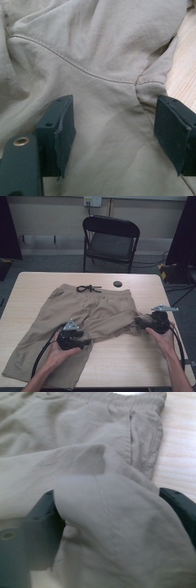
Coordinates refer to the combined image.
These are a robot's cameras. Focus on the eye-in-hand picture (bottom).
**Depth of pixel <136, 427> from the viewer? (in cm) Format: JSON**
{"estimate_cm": 19.9}

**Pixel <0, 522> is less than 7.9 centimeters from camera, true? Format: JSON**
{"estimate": false}

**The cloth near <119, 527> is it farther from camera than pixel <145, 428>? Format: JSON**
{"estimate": false}

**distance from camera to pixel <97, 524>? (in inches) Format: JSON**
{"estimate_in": 3.0}

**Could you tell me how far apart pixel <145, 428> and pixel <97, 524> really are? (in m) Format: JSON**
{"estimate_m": 0.159}

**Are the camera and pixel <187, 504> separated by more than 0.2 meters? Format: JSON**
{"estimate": false}

